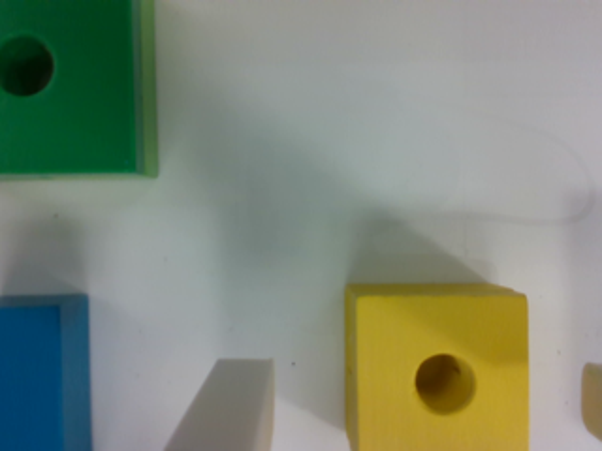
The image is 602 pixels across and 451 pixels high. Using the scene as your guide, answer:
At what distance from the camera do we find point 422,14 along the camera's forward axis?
0.629ft

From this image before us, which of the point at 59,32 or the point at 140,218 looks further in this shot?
the point at 140,218

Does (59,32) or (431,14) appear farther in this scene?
(431,14)

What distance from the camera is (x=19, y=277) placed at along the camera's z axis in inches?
7.48

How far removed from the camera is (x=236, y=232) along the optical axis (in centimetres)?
19.2

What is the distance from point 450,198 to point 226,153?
0.076 metres

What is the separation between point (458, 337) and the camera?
0.548 ft

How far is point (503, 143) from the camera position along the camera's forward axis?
0.638 feet

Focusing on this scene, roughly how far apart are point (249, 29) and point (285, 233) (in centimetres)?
6.8

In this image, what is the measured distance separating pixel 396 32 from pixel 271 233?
7.8 cm

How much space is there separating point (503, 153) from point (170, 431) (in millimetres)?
145

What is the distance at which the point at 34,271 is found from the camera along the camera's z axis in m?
0.190

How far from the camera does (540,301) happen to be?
0.645ft

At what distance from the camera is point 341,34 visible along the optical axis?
191 mm

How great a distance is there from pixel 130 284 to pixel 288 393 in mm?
64

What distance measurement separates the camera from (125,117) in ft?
0.532

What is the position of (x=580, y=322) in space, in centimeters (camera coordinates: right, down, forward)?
(9.4, 3.3, 19.7)

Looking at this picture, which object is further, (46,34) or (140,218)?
(140,218)

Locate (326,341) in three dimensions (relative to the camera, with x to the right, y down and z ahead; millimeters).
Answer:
(8, 39, 194)

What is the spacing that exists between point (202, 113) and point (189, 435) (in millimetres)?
115

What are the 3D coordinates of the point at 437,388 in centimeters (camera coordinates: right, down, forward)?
(4.3, 5.2, 18.4)
